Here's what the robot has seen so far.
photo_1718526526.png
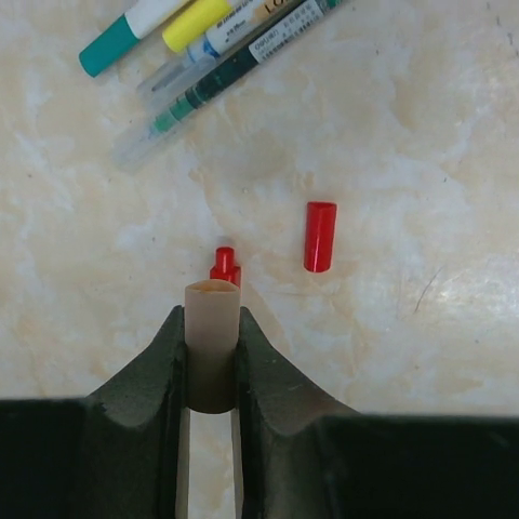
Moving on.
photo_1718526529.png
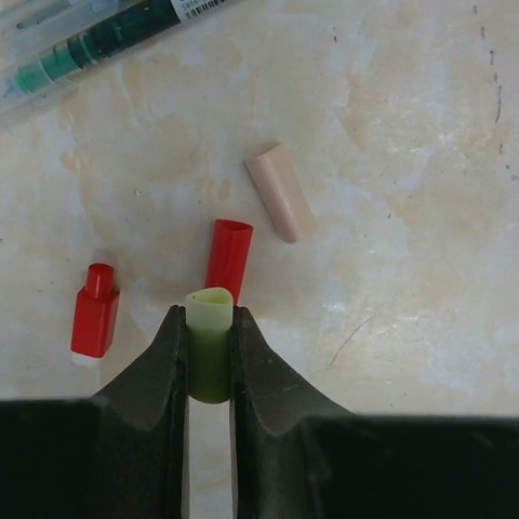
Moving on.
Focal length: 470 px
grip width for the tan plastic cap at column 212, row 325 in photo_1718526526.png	1.1 cm
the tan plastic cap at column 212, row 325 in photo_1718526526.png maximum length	3.3 cm
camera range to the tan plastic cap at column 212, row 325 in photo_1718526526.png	10.7 cm
